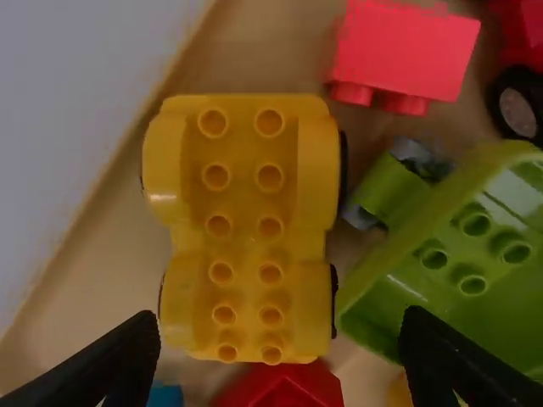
**Question:** Pick the farther one: the open green plastic tub @ (488,292) or the red block @ (288,387).
**Answer:** The red block.

**Question:** So how far is the open green plastic tub @ (488,292) from the red block @ (288,387)? Roughly is fine.
**Answer:** 8 centimeters.

**Question:** Depth of pixel (465,280) from the viewer? Roughly is fine.
**Answer:** 10 centimeters.

